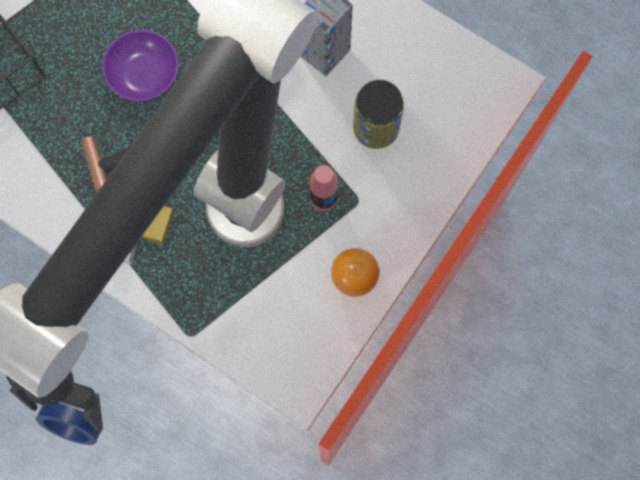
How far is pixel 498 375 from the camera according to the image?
2547 mm

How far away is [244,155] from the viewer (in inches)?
61.13

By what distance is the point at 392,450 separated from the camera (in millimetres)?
2507

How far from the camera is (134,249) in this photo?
1.848m

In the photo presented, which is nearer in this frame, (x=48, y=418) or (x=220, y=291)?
(x=48, y=418)

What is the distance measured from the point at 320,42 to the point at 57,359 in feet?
2.469

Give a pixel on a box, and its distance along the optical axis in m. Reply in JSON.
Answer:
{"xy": [329, 34], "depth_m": 1.767}

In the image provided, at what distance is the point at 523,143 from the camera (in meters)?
1.750

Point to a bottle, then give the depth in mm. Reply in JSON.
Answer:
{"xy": [324, 188], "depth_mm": 1757}

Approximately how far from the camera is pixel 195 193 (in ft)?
5.653

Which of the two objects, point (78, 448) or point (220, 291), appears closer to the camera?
point (220, 291)

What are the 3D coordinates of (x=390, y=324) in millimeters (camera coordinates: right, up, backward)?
(171, -204, -2577)

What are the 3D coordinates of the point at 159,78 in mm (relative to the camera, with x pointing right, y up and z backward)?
(-290, 292, -1925)

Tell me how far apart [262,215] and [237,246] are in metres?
0.144

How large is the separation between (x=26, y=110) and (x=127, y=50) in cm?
21.1

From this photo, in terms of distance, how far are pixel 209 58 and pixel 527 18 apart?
1.652 metres

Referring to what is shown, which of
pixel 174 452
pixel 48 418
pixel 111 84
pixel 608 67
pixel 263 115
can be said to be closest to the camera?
pixel 263 115

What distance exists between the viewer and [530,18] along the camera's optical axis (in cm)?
276.1

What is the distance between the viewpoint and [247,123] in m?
1.469
